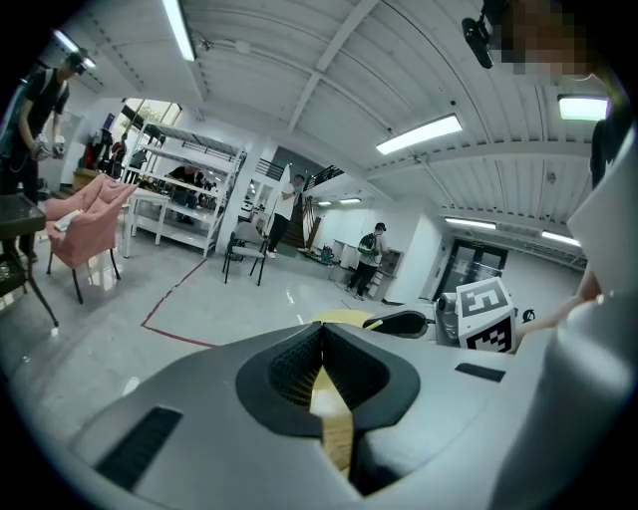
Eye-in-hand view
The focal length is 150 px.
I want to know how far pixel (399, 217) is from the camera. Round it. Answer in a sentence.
Looking through the camera, pixel (399, 217) is about 3.9 m away.
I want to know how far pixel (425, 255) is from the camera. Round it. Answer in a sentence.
Looking through the camera, pixel (425, 255) is about 3.8 m away.
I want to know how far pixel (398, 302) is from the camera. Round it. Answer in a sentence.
Looking through the camera, pixel (398, 302) is about 3.8 m away.
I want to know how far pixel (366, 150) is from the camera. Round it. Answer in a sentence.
Looking through the camera, pixel (366, 150) is about 2.7 m away.
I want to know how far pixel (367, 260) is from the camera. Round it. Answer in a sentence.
Looking through the camera, pixel (367, 260) is about 3.4 m away.
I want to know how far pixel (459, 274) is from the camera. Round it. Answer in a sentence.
Looking through the camera, pixel (459, 274) is about 4.2 m away.
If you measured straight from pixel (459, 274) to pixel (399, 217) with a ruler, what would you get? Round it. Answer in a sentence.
The distance of pixel (459, 274) from pixel (399, 217) is about 3.2 m.
